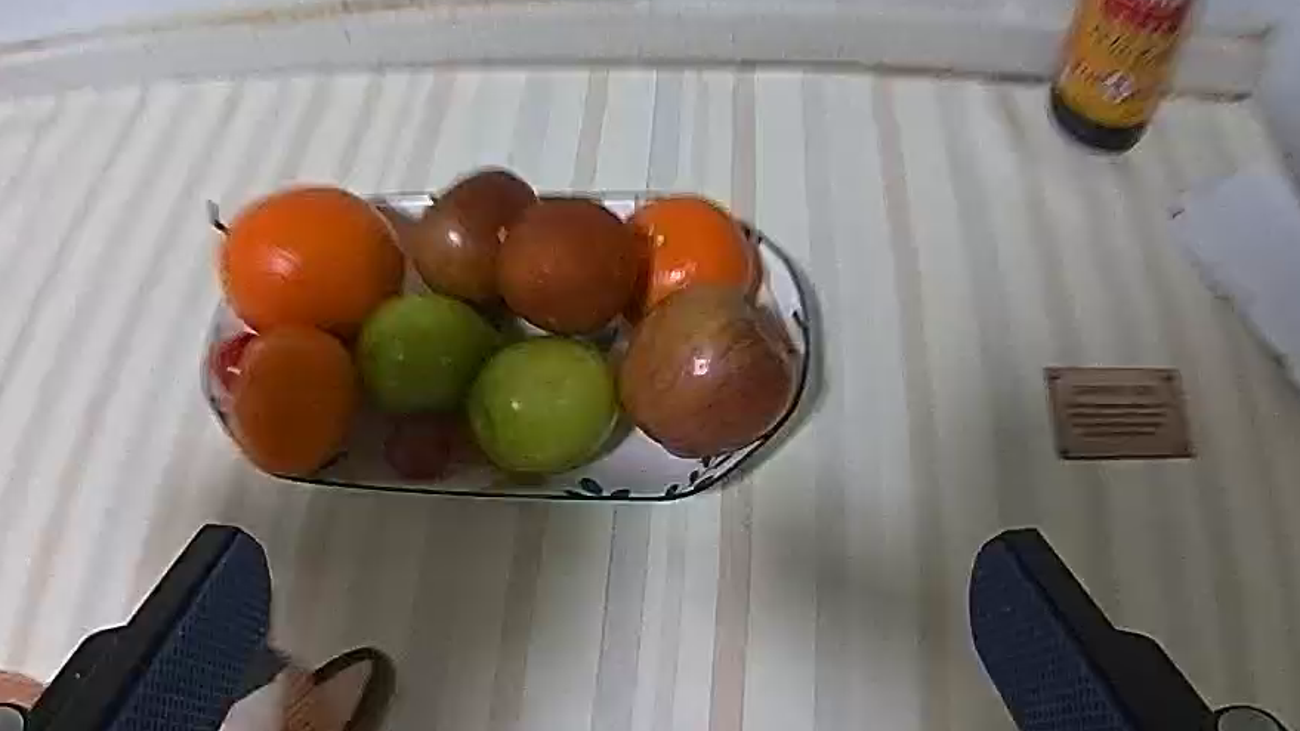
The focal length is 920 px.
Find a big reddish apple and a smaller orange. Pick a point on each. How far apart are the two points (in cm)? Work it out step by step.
Big reddish apple: pixel (709, 369), depth: about 32.7 cm
Smaller orange: pixel (295, 398), depth: about 33.9 cm
Offset across the image: about 15.9 cm
Depth offset = 33.9 - 32.7 = 1.2 cm
Straight-line distance = sqrt(offset across the image^2 + depth offset^2) = sqrt(15.9^2 + 1.2^2) = 15.9 cm
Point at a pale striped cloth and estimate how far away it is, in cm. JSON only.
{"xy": [743, 684], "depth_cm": 32.5}
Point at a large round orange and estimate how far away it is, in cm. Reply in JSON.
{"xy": [314, 258], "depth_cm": 37.3}
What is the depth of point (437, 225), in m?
0.388
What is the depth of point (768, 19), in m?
0.504
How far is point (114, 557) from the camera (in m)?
0.369
